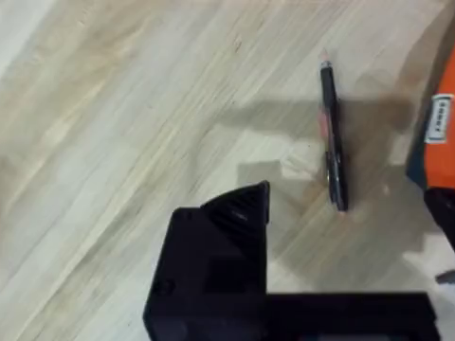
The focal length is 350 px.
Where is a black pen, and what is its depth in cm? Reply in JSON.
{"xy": [334, 137], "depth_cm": 30.9}
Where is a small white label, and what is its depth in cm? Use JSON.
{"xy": [437, 117], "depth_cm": 26.8}
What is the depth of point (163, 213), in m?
0.338
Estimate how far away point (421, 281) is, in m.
0.312
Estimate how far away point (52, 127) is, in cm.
35.0
